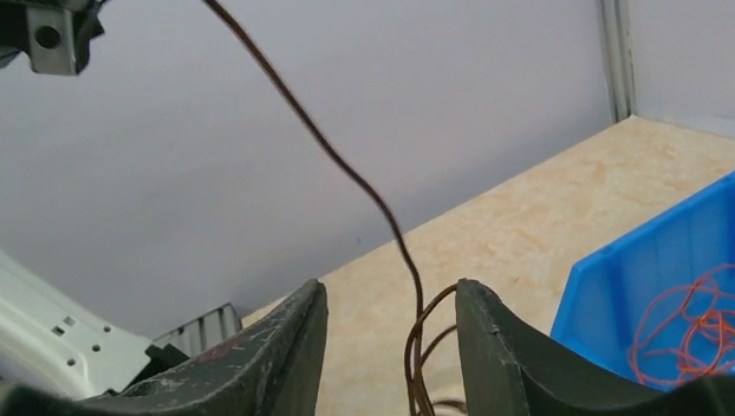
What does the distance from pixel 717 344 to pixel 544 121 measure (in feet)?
1.647

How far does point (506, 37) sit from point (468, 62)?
0.072 metres

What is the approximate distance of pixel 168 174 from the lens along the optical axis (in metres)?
0.680

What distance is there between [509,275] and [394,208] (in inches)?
9.99

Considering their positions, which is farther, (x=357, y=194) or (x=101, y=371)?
(x=357, y=194)

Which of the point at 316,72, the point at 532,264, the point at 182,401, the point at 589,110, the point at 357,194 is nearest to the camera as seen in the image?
the point at 182,401

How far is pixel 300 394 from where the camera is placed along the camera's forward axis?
0.102 meters

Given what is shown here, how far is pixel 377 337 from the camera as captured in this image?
1.916 ft

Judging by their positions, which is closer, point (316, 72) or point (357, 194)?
point (316, 72)

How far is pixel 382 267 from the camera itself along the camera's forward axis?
70.6 centimetres

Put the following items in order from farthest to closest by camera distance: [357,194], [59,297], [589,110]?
[589,110]
[357,194]
[59,297]

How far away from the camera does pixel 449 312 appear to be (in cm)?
57.7

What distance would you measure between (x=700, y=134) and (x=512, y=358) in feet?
2.571

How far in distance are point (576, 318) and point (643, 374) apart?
3.14 inches

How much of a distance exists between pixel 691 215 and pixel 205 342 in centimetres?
59.6

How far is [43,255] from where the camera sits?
665 millimetres

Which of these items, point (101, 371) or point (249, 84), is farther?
point (249, 84)

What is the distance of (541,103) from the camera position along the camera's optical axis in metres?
0.820

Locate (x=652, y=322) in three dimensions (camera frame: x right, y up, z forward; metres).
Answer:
(0.255, -0.102, 0.433)

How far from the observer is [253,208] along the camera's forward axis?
0.728m

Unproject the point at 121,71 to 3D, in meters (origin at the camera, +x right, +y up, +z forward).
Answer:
(-0.289, 0.160, 0.626)

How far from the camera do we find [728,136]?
27.04 inches

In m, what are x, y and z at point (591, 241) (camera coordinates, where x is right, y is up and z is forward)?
(0.268, -0.040, 0.590)
